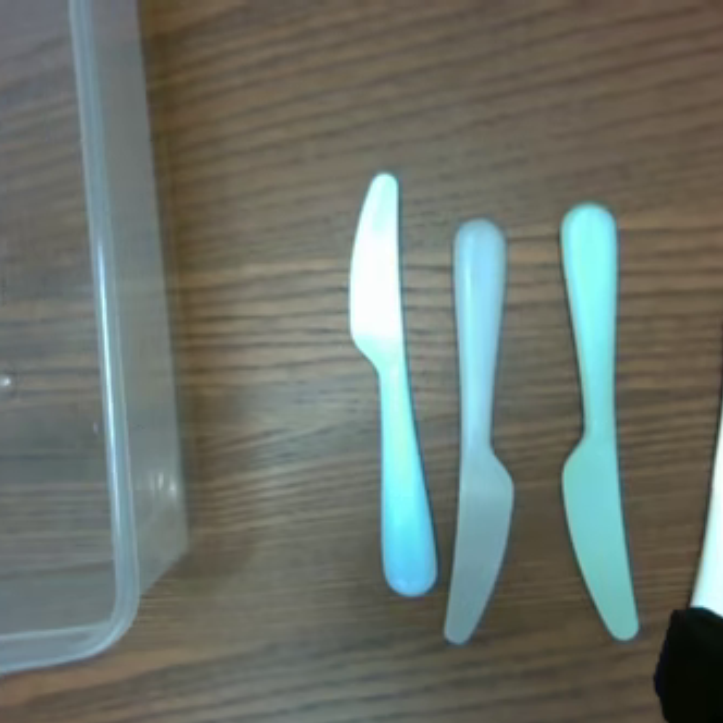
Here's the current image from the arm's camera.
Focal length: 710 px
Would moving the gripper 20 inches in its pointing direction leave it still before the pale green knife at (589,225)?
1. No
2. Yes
1. No
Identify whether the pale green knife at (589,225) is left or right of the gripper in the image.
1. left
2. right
2. right
